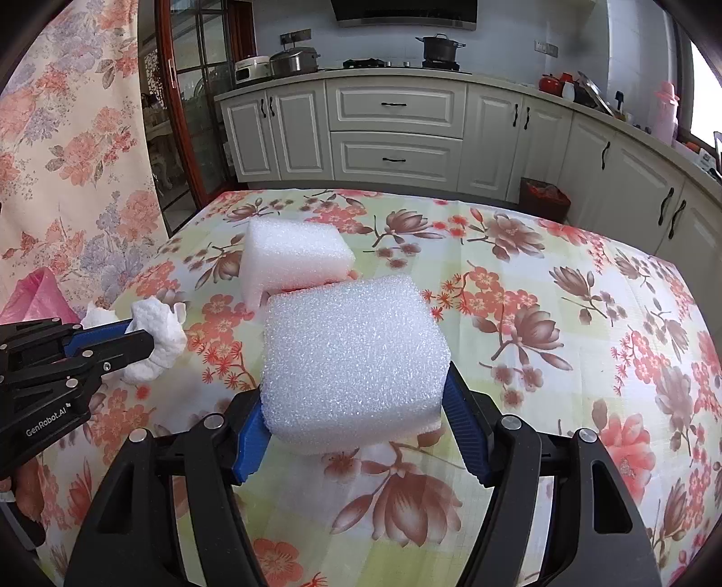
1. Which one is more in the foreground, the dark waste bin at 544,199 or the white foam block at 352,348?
the white foam block
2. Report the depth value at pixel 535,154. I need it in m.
1.121 m
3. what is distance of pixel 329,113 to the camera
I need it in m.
1.285 m
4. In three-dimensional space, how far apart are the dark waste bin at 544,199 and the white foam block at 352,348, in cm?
139.3 cm
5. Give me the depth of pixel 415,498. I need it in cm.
12.0 cm
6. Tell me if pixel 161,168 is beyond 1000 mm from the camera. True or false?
true
